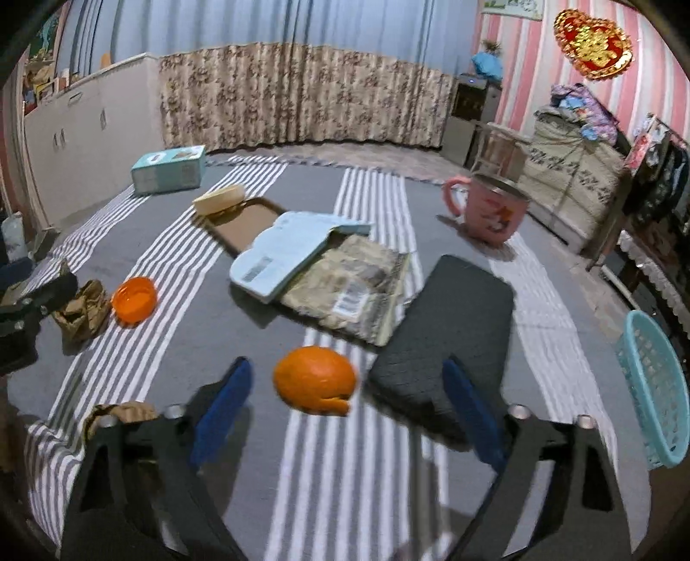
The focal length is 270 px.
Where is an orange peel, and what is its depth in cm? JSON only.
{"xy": [317, 380], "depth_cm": 13.4}
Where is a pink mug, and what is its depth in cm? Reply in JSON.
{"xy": [492, 212], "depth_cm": 25.3}
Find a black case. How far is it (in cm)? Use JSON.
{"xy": [444, 345], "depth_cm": 15.4}
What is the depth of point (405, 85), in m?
2.05
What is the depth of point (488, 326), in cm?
17.0
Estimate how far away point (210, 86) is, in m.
1.43
